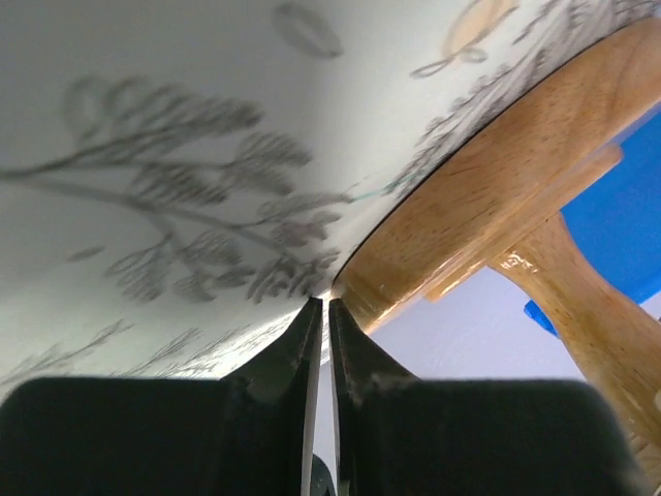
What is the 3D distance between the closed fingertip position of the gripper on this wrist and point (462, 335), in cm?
73.3

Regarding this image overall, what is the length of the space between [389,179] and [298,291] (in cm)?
5.1

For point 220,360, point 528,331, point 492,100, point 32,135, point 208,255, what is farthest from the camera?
point 528,331

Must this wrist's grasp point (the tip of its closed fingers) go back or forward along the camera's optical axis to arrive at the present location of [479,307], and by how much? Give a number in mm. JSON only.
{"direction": "forward", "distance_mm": 668}

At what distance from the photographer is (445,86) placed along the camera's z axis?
6.7cm

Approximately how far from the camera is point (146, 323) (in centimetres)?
7.1

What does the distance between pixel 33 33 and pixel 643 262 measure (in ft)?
1.328

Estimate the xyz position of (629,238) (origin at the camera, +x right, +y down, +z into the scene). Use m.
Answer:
(0.249, -0.013, 0.333)

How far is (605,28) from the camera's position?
96 mm

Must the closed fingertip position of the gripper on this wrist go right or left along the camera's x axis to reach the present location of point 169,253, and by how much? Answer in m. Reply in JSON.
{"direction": "left", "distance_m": 0.019}

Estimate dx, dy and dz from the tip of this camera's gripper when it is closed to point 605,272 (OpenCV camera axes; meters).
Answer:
(0.233, -0.003, 0.185)

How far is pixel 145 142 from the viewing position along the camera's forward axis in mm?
36

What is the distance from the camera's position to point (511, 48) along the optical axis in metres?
0.071

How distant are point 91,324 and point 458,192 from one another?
3.40 inches

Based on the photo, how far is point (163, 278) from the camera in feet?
0.200

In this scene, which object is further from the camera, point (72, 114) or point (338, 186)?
point (338, 186)

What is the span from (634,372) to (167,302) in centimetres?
15.7

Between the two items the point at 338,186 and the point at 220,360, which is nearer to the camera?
the point at 338,186

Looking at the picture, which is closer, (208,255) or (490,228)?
(208,255)

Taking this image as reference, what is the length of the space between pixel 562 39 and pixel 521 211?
1.61 inches

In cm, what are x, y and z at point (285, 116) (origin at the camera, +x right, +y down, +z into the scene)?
(-0.5, -1.6, 4.6)

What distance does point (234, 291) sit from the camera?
0.284 feet

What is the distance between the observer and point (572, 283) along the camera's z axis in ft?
0.506

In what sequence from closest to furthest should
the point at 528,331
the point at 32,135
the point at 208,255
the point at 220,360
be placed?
the point at 32,135
the point at 208,255
the point at 220,360
the point at 528,331

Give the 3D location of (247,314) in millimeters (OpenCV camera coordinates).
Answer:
(-23, 16, 109)

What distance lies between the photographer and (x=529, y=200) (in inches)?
3.99

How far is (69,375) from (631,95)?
135 millimetres
